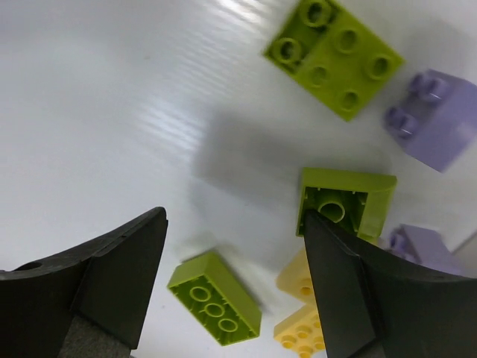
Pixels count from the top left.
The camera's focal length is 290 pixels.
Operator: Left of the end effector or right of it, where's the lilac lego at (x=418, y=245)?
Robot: right
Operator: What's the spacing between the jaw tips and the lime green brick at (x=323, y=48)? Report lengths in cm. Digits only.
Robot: 8.6
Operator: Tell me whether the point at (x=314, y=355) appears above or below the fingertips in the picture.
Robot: below
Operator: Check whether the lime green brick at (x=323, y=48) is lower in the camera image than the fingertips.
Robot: no
